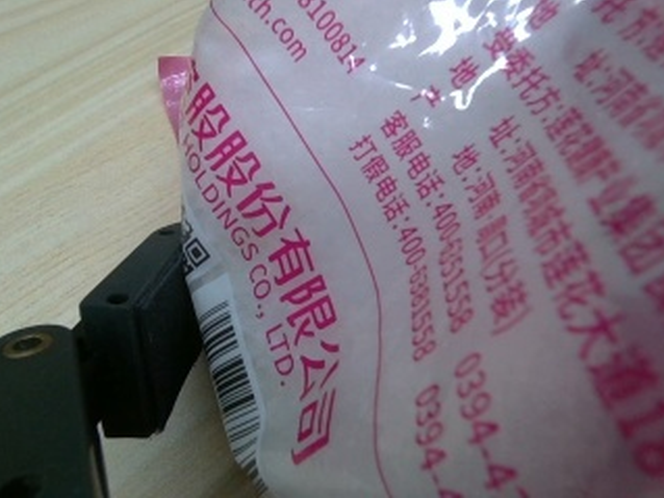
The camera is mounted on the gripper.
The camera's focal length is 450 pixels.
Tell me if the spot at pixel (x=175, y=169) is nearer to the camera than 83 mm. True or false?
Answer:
False.
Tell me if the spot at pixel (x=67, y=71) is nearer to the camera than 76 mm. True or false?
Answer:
False.
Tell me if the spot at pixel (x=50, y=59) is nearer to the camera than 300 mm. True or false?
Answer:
True.
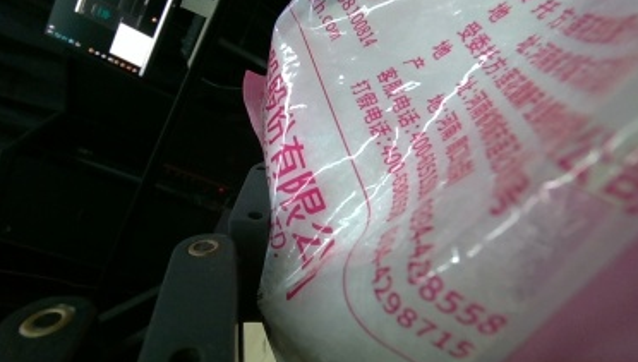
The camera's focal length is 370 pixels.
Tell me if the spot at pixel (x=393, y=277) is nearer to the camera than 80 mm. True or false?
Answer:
True.
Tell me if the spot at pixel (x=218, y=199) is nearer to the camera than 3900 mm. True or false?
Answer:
True.
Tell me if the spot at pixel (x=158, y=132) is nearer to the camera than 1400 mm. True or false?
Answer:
False.
